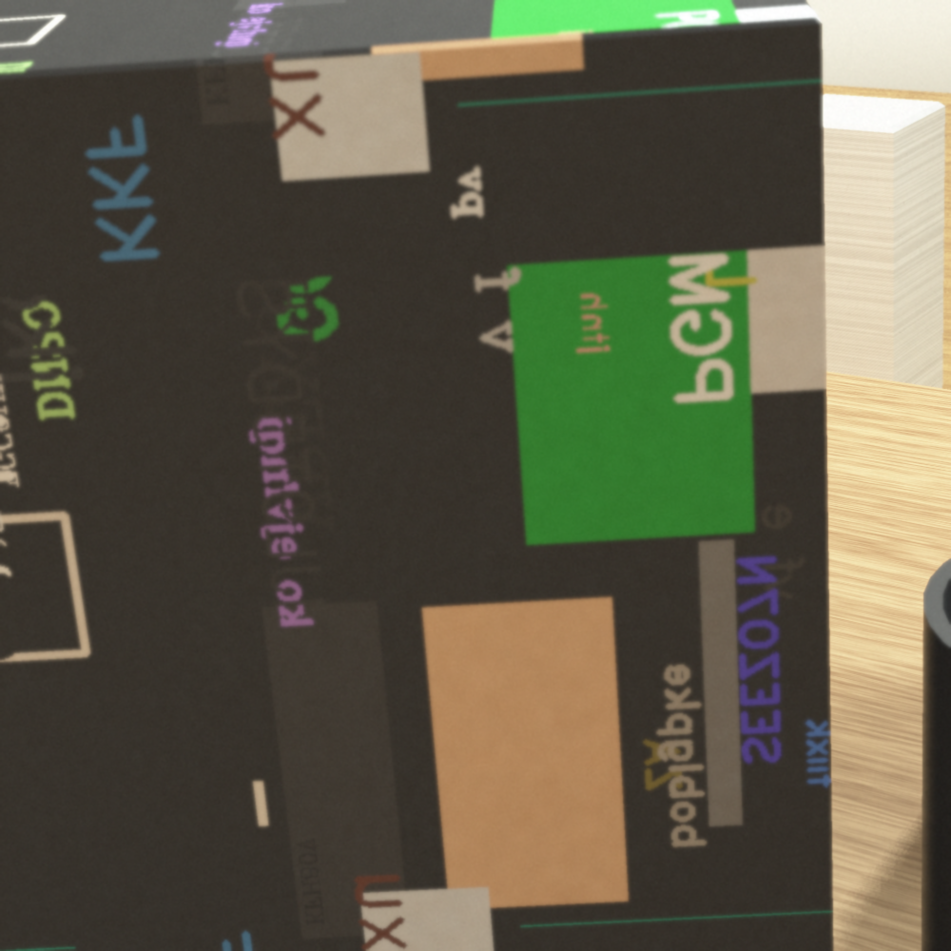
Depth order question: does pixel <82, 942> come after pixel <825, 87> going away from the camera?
No.
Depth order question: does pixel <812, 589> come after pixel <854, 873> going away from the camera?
No.
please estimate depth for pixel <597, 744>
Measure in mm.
324
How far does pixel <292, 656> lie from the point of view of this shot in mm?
319
